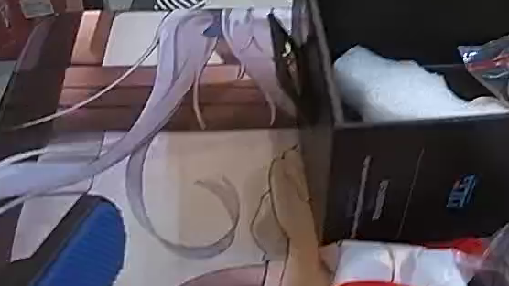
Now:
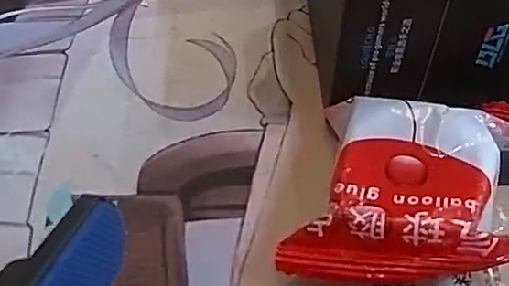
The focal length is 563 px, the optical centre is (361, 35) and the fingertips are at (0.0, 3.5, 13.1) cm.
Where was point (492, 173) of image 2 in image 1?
out of view
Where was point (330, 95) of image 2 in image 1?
[322, 236]
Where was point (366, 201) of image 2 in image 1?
out of view
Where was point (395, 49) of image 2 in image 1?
[375, 203]
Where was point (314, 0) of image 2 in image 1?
[306, 138]
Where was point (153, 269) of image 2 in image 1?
out of view
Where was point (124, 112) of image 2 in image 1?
[144, 251]
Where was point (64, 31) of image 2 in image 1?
[84, 172]
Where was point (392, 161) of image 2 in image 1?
out of view
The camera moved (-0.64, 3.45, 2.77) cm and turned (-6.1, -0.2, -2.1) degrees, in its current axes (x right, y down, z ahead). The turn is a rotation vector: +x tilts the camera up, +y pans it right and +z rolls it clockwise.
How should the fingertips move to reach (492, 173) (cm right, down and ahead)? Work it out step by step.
Match in image 1: out of view, so can't triangulate
Depth: about 15.3 cm
Right of the camera: about 3.7 cm
Down from the camera: about 3.9 cm
Offset = (right, down, depth) - fingertips = (3.7, 3.9, 15.3) - (0.0, 3.5, 13.1) = (3.7, 0.4, 2.2) cm
Would closing now pinch that exact spot? no
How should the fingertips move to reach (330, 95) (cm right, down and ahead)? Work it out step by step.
Match in image 1: (322, 236)
Lens distortion: too large to triangulate
Depth: about 18.4 cm
Right of the camera = (x - centre x) * depth / focal length = (330 - 361) * 18.4 / 563 = -1.0 cm
Down from the camera = (y - centre y) * depth / focal length = (95 - 35) * 18.4 / 563 = 2.0 cm
Offset = (right, down, depth) - fingertips = (-1.0, 2.0, 18.4) - (0.0, 3.5, 13.1) = (-1.0, -1.5, 5.3) cm
Would closing now pinch that exact spot? no
